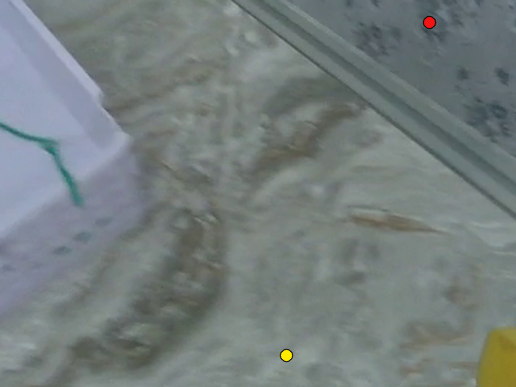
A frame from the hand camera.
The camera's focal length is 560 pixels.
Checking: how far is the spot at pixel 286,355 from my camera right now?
11.9 inches
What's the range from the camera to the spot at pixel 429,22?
15.8 inches
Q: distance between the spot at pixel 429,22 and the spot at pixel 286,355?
9.9 inches
